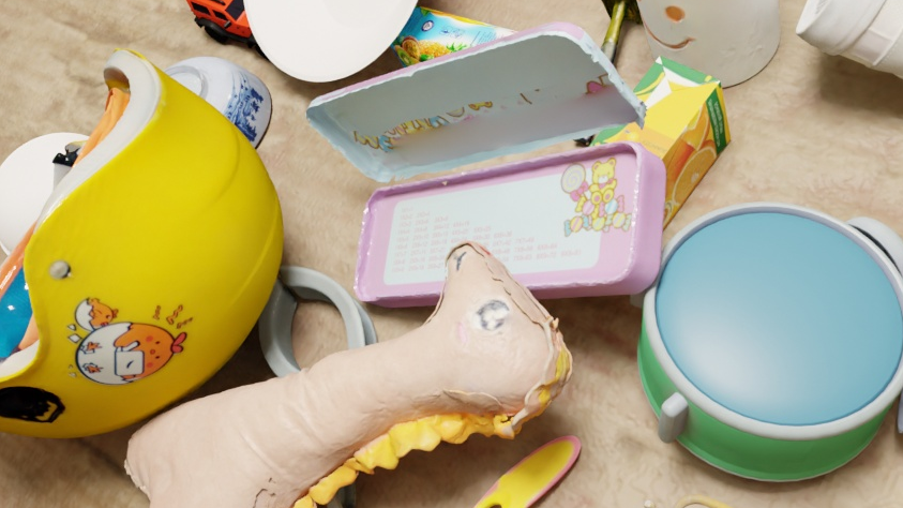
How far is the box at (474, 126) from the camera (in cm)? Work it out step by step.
Endpoints: (306, 114), (645, 114)
Physical span ~ 18.1 cm
Span in pixels = 645 - 306 = 339 px
Focal length ~ 980 px
Distance from the camera = focal length * physical span / span in pixels = 980 * 18.1 / 339 = 52.3 cm
